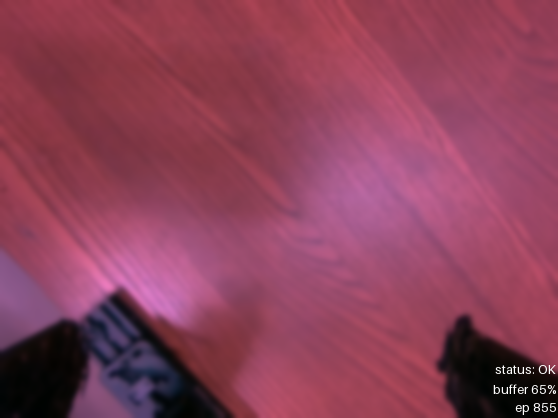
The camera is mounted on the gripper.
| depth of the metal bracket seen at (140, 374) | 0.38m |
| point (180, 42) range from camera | 0.36m |
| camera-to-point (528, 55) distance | 0.37m |
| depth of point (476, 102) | 0.37m |
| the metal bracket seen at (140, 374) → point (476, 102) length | 0.44m |
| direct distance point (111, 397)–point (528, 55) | 0.56m |
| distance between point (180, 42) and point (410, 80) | 0.23m |
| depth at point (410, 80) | 0.37m |
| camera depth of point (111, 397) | 0.41m |
